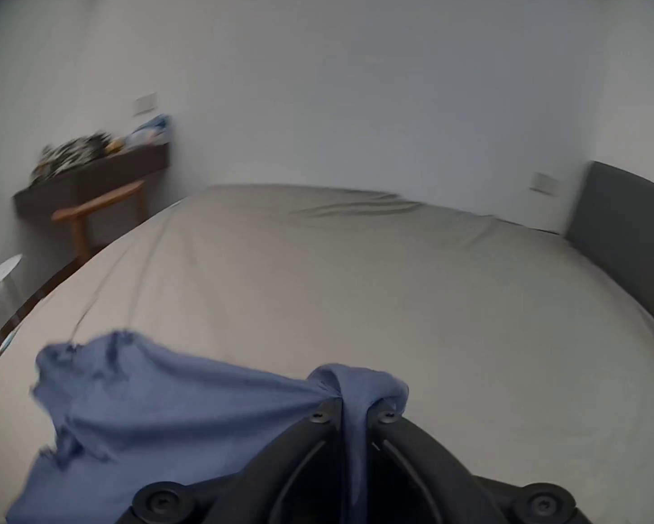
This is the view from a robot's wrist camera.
22 cm — is the bed located at (434, 305) closer than that to the camera? Reply YES or NO.

NO

I need to know: is the blue shirt located at (162, 414) nearer the camera than the point at (160, 468) is? Reply YES or NO.

NO

How far away does the point at (270, 76) sit from the point where this was shot? I need it in cm.

96.5 cm

Work out how far the point at (200, 192) is from the camera's viewpoint. I need it in cm.

109.0 cm

I want the depth gap: how far behind the point at (288, 236) is the point at (198, 90)? I need it in cm.

32.3 cm

Range to the point at (361, 306)? I need it in cm.

44.9 cm

